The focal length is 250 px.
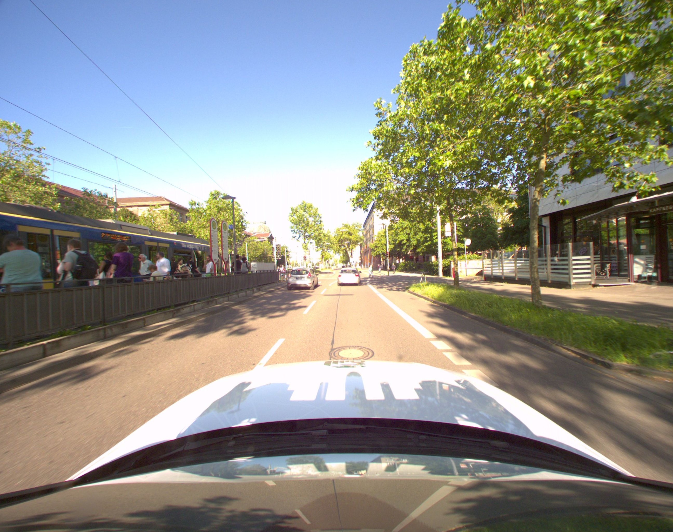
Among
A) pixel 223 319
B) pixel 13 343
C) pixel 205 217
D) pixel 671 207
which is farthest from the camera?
pixel 205 217

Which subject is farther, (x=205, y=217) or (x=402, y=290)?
(x=205, y=217)

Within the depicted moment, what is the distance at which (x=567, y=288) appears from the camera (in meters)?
11.4

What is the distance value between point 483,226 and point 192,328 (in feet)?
144

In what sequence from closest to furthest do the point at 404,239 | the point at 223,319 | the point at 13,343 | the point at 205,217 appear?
the point at 13,343, the point at 223,319, the point at 205,217, the point at 404,239

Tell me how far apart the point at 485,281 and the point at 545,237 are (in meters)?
5.72

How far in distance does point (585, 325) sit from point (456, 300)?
421cm

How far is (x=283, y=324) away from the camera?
6618 millimetres

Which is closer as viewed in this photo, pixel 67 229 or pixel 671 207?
pixel 67 229

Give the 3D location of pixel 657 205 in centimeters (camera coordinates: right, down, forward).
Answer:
(1228, -227, 977)

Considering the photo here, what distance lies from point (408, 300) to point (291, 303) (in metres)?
4.98

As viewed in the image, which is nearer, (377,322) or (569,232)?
(377,322)

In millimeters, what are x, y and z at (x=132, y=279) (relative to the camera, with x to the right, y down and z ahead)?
(-4824, 336, 5820)

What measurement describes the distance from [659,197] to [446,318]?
1015 centimetres

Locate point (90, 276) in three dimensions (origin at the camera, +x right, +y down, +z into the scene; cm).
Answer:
(-510, 23, 512)

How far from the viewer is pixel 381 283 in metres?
20.9

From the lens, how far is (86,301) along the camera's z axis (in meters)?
4.82

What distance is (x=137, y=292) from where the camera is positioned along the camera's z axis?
6.04m

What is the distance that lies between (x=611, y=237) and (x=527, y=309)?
37.5 ft

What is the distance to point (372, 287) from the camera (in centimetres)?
1725

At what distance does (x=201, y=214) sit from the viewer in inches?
1298

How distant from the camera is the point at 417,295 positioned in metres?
12.5

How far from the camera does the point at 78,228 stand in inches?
327
